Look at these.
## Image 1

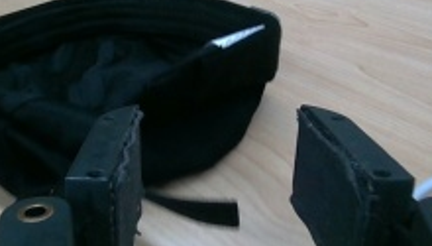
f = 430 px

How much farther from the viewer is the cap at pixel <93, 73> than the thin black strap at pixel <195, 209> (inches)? 2.3 inches
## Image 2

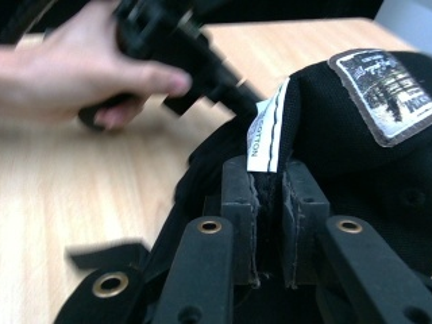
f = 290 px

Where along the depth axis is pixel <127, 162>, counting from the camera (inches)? 9.5 inches
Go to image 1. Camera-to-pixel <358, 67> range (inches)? 11.8 inches
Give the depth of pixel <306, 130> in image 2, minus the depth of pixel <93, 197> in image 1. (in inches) 1.1 inches
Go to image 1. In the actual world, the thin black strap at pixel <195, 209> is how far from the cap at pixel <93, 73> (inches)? 4.6 inches
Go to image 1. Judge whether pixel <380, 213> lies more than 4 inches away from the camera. nope
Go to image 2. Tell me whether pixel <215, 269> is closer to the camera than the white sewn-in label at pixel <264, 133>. yep
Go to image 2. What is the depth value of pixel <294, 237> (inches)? 3.0 inches
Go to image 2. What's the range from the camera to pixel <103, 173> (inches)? 9.2 inches
